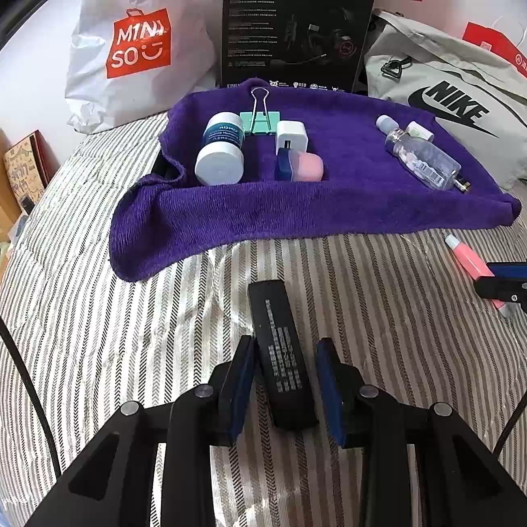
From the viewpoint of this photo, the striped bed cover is 12.0 cm away.
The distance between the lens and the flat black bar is 11.4 cm.
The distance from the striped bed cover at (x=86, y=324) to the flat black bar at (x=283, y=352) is 12.7 cm.
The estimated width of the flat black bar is 2.1 cm.
